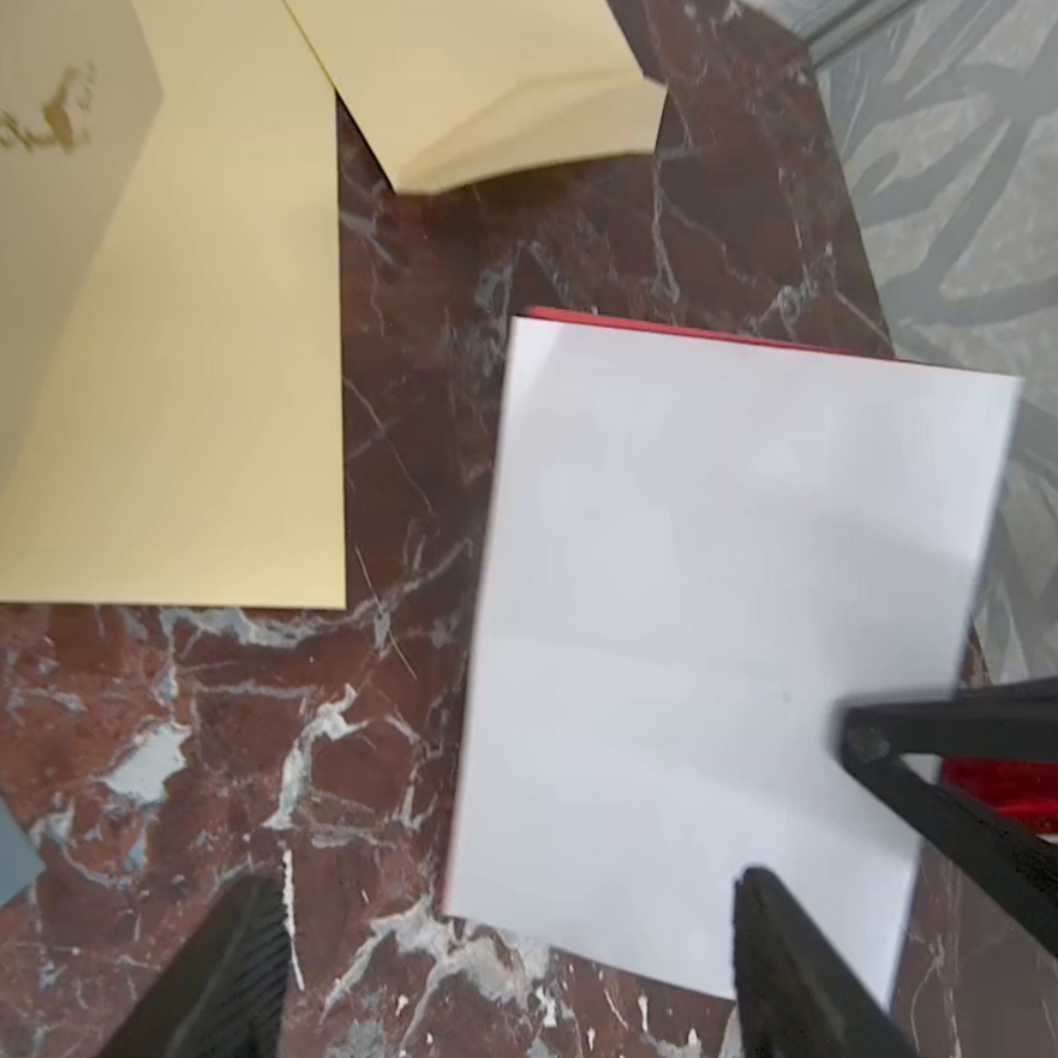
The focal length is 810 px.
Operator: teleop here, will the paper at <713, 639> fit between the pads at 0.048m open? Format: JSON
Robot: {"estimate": false}
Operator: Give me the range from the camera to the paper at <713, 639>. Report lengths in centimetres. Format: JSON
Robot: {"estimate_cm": 21.7}
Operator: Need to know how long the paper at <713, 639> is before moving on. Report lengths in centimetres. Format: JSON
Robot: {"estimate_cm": 16.7}
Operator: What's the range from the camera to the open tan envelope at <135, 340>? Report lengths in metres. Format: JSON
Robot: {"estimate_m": 0.227}
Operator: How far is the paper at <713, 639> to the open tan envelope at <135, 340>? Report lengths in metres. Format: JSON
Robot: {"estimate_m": 0.177}
